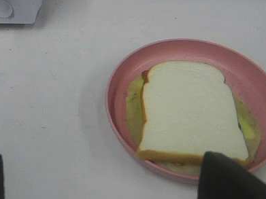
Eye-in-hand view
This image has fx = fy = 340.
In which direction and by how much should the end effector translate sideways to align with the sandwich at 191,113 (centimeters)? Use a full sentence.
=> The left/right displacement of the sandwich at 191,113 relative to the tool tip is 10.2 cm right.
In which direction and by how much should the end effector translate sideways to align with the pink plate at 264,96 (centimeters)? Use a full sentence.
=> The left/right displacement of the pink plate at 264,96 relative to the tool tip is 20.5 cm right.
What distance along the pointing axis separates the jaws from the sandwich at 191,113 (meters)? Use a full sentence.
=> The approach-axis offset between the TCP and the sandwich at 191,113 is 0.230 m.
